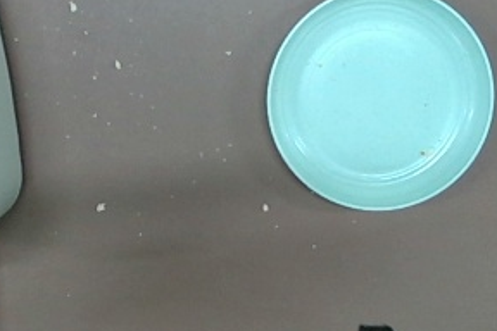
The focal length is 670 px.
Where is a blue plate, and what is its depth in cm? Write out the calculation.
Location: (380, 87)
Opposite edges: (268, 98), (492, 98)
Size in the image = 492 − 268 = 224 px
Physical size ≈ 19.6 cm
Depth = focal length × physical size / size in the image = 670 × 19.6 / 224 = 58.6 cm
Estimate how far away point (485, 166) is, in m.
0.605
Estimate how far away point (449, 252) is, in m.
0.613
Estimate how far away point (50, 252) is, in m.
0.618
